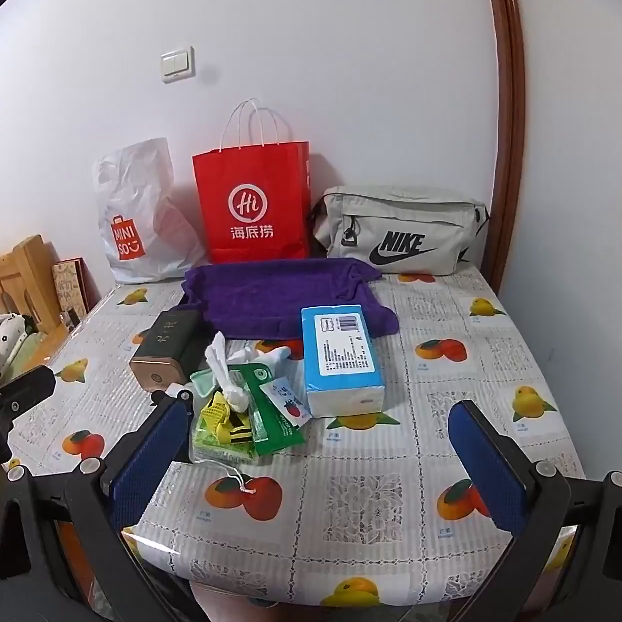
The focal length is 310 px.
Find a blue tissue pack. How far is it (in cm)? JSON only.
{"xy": [340, 368], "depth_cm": 34.9}
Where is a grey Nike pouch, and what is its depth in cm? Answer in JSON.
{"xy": [393, 228], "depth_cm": 59.5}
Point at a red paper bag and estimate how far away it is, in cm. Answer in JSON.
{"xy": [252, 190], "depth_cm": 58.2}
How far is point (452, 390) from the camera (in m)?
0.38
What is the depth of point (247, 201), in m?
0.60
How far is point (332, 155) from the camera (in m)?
0.65
